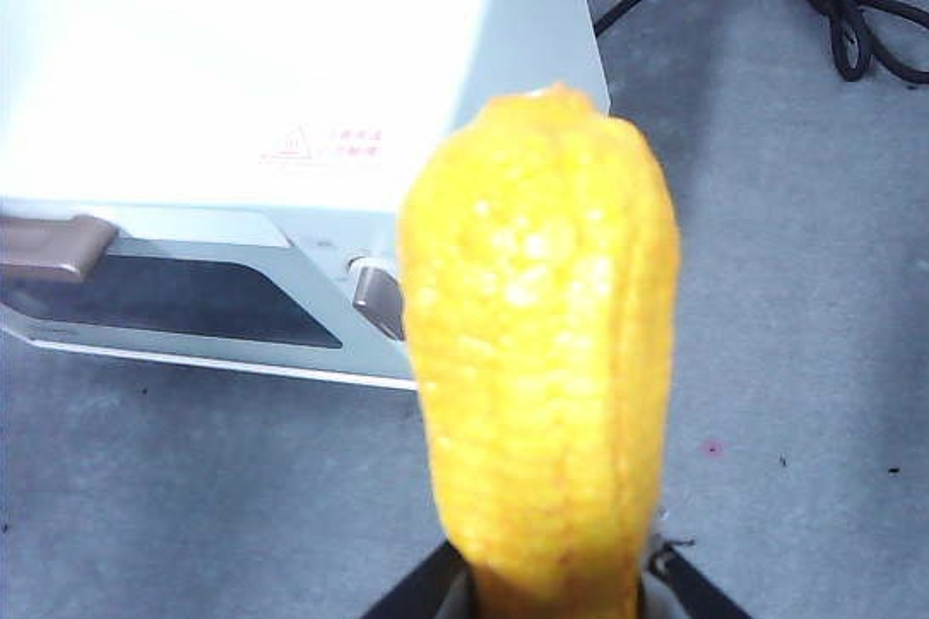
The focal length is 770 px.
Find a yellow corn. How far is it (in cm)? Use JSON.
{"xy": [538, 344], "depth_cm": 9.6}
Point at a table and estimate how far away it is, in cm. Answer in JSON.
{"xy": [856, 344], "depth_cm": 42.6}
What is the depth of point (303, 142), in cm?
28.6
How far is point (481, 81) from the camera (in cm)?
29.7
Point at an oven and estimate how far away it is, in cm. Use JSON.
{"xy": [257, 101], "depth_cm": 29.8}
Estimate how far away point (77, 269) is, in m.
0.308
